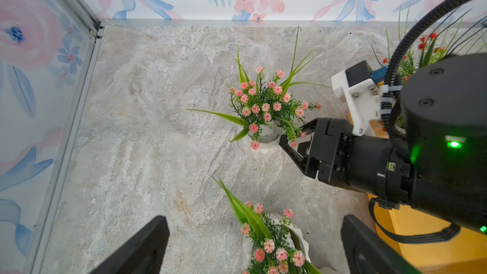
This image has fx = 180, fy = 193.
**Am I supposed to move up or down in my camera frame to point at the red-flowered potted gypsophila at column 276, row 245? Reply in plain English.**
Needs to go down.

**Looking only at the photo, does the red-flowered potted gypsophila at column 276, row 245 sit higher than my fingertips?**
No.

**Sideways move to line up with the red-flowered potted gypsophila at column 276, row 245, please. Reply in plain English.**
Maybe 0.021 m to the right.

